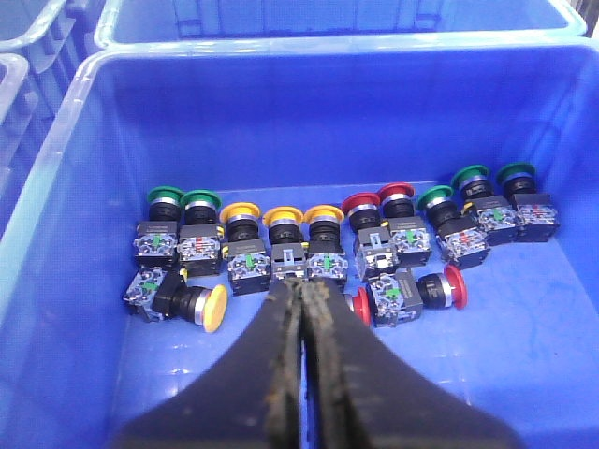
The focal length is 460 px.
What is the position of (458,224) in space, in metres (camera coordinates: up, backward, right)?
(-0.020, -0.423, 0.145)

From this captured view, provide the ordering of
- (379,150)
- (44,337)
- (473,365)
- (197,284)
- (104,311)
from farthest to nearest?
(379,150), (197,284), (473,365), (104,311), (44,337)

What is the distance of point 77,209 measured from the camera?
30.1cm

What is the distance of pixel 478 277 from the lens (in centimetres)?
41.9

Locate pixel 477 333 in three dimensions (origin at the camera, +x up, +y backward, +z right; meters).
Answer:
(-0.108, -0.384, 0.147)

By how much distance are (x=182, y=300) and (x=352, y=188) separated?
8.30 inches

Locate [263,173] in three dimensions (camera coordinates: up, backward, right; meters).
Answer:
(0.030, -0.462, -0.037)

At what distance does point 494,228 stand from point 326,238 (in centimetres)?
15.5

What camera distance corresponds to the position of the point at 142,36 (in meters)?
0.488

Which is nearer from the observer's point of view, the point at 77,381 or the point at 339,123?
the point at 77,381

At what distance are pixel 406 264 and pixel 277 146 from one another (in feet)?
0.532

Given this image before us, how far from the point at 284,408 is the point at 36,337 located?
22.6 centimetres

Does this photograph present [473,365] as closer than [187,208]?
Yes

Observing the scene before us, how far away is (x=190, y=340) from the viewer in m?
0.373

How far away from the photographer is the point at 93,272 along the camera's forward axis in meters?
0.320

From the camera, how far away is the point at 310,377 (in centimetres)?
9.4

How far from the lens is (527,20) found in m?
0.473

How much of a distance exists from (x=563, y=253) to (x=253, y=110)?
0.319 meters

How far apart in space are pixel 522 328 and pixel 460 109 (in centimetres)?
19.9

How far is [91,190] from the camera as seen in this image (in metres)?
0.325

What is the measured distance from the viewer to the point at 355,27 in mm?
698

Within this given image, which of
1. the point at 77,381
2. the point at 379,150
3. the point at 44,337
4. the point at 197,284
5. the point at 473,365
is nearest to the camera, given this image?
the point at 44,337
